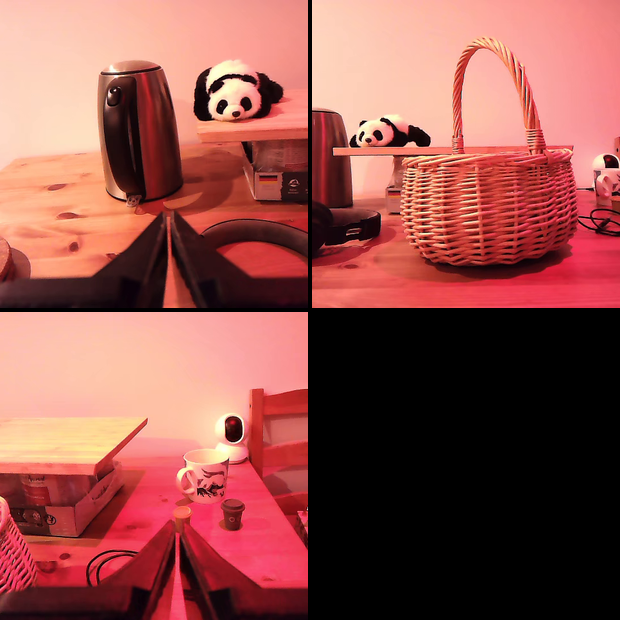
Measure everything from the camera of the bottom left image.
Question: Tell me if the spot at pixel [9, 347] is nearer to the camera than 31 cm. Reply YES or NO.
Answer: NO

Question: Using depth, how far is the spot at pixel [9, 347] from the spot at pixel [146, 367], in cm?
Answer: about 34.5 cm

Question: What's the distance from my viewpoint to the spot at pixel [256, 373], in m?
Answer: about 0.751 m

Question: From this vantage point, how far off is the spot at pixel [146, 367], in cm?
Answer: about 75.8 cm

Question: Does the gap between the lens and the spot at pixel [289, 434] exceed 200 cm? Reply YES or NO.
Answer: NO

